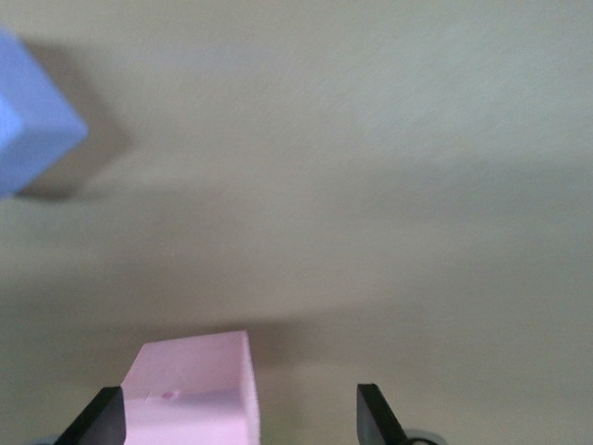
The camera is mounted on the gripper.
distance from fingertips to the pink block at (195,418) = 2.4 cm
